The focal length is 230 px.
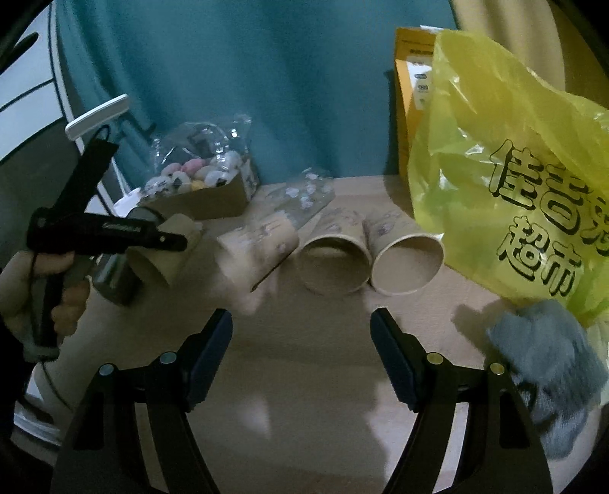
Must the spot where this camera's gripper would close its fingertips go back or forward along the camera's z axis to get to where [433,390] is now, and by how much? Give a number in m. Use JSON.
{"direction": "back", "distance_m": 0.074}

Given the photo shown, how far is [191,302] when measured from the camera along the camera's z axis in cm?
26.5

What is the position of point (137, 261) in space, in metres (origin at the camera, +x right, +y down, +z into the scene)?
(-0.186, 0.014, 0.218)

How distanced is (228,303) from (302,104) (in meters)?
0.349

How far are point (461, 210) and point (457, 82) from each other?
0.431 feet

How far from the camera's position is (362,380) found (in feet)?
0.535

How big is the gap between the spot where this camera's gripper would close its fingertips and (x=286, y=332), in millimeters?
96

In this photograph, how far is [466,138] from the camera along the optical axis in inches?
6.62

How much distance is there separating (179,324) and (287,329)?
136mm

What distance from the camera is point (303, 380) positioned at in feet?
0.572

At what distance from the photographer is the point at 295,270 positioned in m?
0.272

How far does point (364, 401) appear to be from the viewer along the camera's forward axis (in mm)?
149

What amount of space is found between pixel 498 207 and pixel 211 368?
25.9 centimetres

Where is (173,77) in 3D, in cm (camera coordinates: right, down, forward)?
(-25.2, -33.8, 31.5)

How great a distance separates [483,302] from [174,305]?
0.358 metres

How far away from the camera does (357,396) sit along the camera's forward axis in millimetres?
154

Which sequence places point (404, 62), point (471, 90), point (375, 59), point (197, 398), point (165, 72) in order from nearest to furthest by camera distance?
point (197, 398), point (471, 90), point (404, 62), point (375, 59), point (165, 72)

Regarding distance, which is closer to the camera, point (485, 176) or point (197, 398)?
point (197, 398)

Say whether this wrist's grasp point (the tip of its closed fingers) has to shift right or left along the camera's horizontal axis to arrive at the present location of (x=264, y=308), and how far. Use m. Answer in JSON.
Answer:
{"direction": "left", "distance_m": 0.041}

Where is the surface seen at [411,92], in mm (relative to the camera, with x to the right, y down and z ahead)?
(145, -209, 235)

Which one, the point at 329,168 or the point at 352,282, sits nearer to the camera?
the point at 352,282

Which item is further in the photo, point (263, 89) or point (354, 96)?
point (263, 89)

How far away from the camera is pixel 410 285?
0.211 metres

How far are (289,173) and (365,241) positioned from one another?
314 mm

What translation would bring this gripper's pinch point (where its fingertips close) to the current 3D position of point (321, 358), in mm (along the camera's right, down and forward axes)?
(15, 58, 57)

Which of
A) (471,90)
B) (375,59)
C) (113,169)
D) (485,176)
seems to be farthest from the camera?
(113,169)

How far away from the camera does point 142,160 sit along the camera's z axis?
0.447 m
